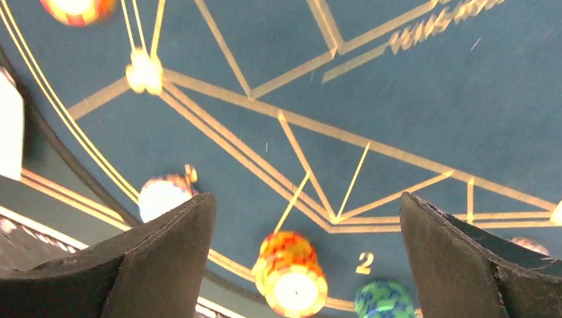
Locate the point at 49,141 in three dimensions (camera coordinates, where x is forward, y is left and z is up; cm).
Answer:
(25.3, 16.2, 1.2)

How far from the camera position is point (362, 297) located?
247 millimetres

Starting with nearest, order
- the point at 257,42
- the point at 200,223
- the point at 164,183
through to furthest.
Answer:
the point at 200,223
the point at 257,42
the point at 164,183

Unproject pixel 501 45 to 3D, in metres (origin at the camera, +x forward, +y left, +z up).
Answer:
(0.187, -0.127, 0.066)

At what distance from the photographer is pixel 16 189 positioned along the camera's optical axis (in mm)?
274

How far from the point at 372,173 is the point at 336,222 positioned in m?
0.04

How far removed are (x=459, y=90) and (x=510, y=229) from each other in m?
0.11

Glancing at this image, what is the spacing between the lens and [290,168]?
23.2 cm

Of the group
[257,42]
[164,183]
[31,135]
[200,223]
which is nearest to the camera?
[200,223]

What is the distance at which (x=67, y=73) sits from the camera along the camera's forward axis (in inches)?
9.14

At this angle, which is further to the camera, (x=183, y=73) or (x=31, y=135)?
(x=31, y=135)

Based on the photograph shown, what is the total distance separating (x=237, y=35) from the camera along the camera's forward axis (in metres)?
0.21

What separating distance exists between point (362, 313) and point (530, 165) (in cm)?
14.9

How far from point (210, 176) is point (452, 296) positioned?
0.590 feet

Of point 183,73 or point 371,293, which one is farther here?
point 371,293

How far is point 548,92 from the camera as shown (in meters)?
0.19

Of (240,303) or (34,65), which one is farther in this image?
(240,303)

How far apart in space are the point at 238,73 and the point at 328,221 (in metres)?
0.12

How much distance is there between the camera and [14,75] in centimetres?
23.8

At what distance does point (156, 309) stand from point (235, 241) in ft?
0.54

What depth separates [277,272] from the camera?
214 millimetres

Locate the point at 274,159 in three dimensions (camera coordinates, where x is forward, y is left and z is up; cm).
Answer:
(23.2, 0.4, 0.0)

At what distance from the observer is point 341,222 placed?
0.24 metres
